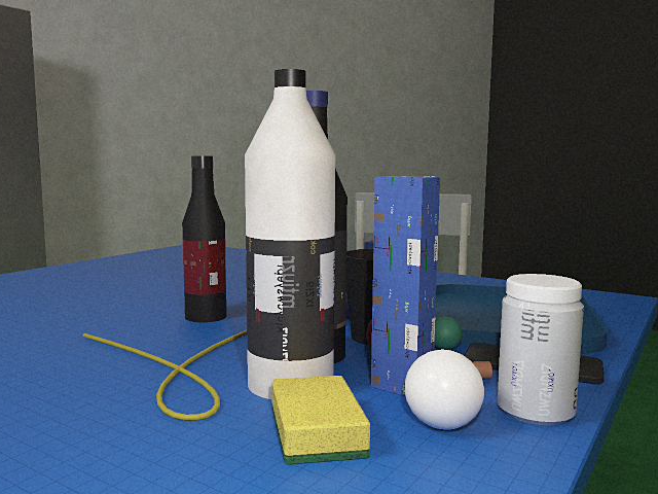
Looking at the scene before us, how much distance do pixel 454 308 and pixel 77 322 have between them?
0.551m

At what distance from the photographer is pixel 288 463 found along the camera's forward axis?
0.452 m

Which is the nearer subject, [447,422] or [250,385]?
[447,422]

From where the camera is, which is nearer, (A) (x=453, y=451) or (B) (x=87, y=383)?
(A) (x=453, y=451)

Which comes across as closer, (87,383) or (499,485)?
(499,485)

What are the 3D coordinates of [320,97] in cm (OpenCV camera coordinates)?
(-1.0, -16.2, 64.6)

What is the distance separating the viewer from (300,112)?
1.813ft

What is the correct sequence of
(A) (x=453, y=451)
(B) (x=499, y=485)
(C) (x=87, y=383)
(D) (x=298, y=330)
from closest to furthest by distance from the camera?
1. (B) (x=499, y=485)
2. (A) (x=453, y=451)
3. (D) (x=298, y=330)
4. (C) (x=87, y=383)

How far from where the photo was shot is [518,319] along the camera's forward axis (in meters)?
0.522

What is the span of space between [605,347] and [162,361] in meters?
0.528

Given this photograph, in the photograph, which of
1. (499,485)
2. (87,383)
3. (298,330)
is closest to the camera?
(499,485)

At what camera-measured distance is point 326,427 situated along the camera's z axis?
454mm

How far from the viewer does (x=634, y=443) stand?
2.126 meters

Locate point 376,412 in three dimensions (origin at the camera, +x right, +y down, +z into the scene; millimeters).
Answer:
(44, 151, 550)

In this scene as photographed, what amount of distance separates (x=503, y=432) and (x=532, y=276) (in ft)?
0.467

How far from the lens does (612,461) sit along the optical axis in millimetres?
1994

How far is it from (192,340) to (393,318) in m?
0.295

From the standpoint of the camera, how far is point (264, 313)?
56.3cm

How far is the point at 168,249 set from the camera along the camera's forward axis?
1471 millimetres

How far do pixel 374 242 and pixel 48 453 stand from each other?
1.101ft

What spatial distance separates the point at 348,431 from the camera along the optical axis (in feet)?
1.501

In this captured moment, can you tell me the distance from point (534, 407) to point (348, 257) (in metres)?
0.289

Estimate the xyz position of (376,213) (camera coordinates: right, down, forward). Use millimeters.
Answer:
(46, -32, 579)
